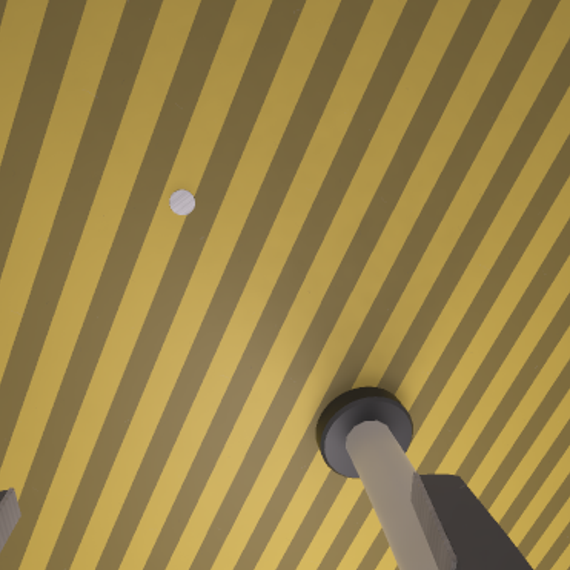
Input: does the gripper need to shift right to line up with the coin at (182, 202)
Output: No
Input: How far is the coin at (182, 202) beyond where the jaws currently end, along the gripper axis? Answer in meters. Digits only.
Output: 0.286
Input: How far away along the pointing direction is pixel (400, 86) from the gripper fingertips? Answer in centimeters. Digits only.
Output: 31.3
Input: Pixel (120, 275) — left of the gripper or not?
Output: Yes
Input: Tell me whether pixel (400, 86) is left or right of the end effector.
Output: right
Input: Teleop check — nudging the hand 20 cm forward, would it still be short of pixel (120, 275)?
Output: Yes
